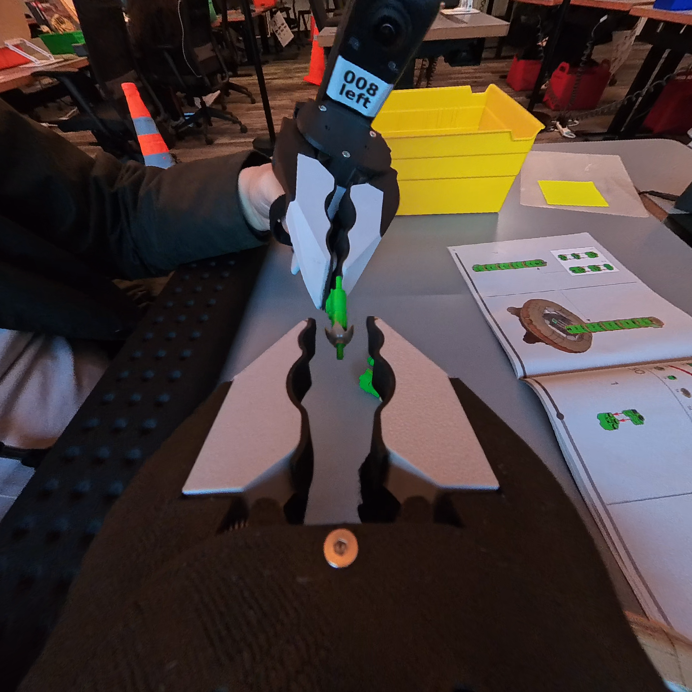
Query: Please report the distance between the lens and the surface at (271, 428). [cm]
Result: Estimated at 7.8 centimetres.
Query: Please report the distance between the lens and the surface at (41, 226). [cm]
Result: Estimated at 28.7 centimetres.
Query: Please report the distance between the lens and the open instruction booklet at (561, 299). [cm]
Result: Estimated at 29.6 centimetres.
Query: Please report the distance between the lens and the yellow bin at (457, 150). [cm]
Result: Estimated at 34.0 centimetres.
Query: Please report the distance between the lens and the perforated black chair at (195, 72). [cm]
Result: Estimated at 239.3 centimetres.
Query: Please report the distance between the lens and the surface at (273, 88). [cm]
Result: Estimated at 394.8 centimetres.
